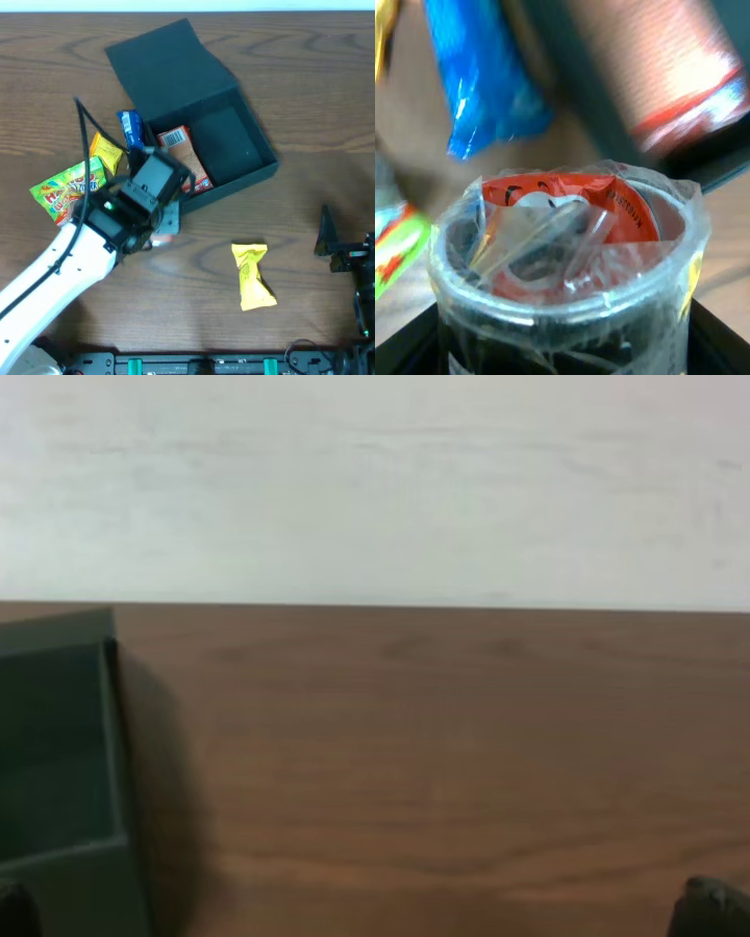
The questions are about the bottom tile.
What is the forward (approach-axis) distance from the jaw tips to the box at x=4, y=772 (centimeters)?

25.4

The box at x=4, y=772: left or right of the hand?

left

